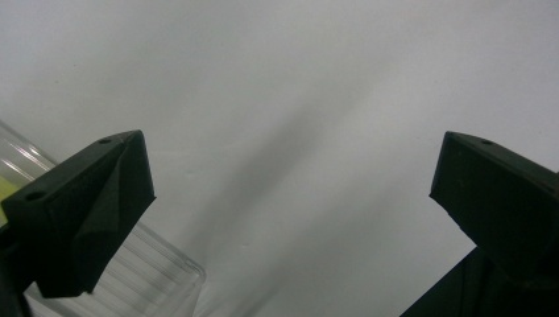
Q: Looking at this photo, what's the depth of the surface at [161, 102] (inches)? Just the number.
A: 6.3
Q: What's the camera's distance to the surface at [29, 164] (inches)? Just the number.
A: 6.3
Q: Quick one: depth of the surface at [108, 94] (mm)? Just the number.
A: 158
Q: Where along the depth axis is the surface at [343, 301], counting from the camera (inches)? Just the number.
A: 7.4
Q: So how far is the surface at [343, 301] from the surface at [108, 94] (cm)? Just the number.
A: 19.2
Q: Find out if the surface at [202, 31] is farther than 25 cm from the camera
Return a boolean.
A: False
